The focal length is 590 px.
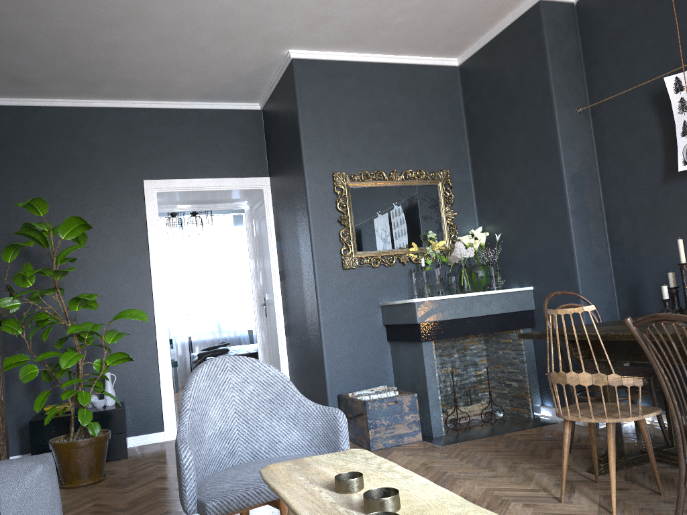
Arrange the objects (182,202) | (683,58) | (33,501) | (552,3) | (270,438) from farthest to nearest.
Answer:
(182,202), (552,3), (683,58), (270,438), (33,501)

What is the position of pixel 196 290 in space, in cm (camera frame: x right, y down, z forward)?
(-240, 38, 975)

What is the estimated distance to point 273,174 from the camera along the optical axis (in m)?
5.49

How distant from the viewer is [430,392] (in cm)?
415

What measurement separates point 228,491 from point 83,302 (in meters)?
2.59

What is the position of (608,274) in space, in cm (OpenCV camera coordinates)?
(183, 5, 409)

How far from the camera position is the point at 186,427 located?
2034 millimetres

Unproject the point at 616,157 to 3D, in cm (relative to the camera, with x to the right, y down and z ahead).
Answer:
(184, -74, 400)

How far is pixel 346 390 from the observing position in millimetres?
4520

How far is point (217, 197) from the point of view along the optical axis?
6066 millimetres

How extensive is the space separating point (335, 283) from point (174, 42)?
2120 mm

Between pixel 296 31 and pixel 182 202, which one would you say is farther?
pixel 182 202

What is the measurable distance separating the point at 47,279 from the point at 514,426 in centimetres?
387

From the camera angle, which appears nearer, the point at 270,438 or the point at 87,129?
the point at 270,438

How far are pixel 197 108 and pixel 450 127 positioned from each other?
2322mm

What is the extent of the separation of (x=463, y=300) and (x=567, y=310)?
67.1 inches

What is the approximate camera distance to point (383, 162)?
4.83 meters

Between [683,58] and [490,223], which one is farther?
[490,223]

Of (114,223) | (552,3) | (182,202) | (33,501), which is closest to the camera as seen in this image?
(33,501)

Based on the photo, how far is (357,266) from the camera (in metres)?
4.66

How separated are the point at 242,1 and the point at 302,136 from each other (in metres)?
1.10

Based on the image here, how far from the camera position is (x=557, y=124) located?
13.4 feet

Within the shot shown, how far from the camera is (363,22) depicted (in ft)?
14.1
